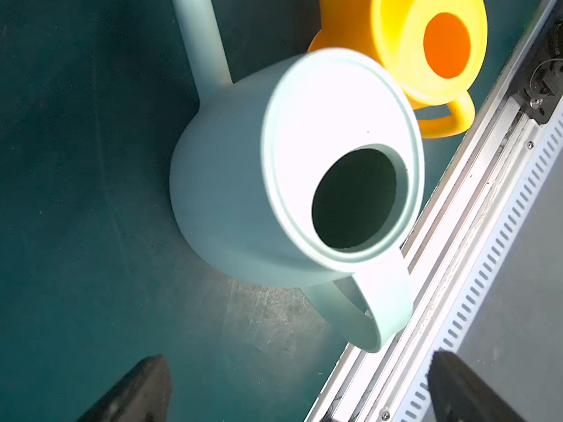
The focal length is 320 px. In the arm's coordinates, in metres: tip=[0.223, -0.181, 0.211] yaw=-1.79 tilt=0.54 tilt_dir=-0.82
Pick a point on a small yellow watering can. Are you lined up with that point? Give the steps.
Small yellow watering can: pixel (407, 16)
Spot straight below the gripper: (229, 225)
Offset right in the picture: about 0.093 m
Offset up in the picture: about 0.135 m
Picture right, in the arm's axes = (cos(yaw), sin(yaw)) = (cos(-1.79), sin(-1.79)) = (-0.217, -0.976)
Picture up, in the arm's axes = (-sin(yaw), cos(yaw)) = (0.976, -0.217)
Move = offset right * picture right + offset up * picture up = 0.093 * (-0.217, -0.976) + 0.135 * (0.976, -0.217) = (0.112, -0.120) m
New position = tip + move = (0.223, -0.181) + (0.112, -0.120) = (0.335, -0.301) m
Length of the move = sqrt(0.112^2 + (-0.120)^2) = 0.164 m
Lined up (within 0.02 m)? 0.164 >= 0.02, so no
